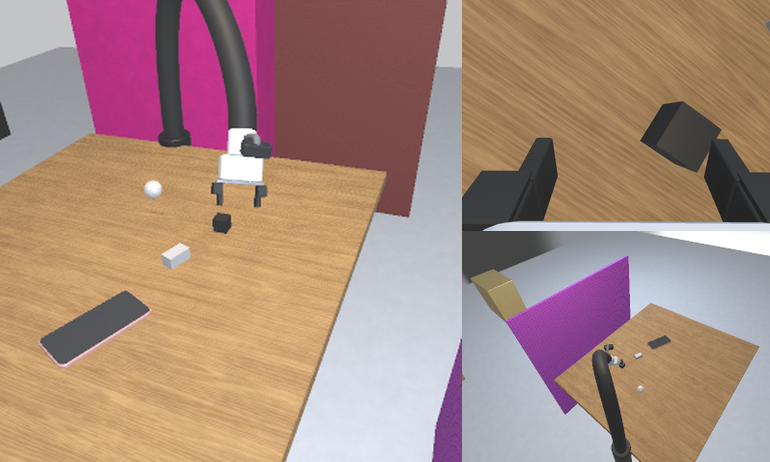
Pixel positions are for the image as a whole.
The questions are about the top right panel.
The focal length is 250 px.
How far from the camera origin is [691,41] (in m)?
0.165

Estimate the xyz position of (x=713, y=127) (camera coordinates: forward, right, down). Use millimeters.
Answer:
(136, 54, 7)

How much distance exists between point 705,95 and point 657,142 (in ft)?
0.196

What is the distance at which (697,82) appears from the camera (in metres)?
0.165

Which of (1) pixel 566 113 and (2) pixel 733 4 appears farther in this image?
(2) pixel 733 4

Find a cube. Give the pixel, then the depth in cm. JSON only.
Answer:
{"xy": [681, 135], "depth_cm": 13.2}

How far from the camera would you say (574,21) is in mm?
149

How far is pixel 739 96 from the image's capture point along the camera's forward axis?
0.172m

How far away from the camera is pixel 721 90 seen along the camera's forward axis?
16.9 centimetres

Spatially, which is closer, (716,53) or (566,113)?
(566,113)

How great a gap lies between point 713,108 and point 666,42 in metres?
0.054

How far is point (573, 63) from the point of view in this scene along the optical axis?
0.148m

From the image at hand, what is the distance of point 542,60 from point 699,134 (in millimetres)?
98

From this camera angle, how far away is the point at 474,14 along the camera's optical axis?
13.8 centimetres

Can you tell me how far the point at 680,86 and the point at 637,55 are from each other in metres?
0.035

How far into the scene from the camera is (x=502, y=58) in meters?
0.140

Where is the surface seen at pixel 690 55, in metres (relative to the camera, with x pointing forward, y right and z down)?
(0.165, 0.049, -0.039)
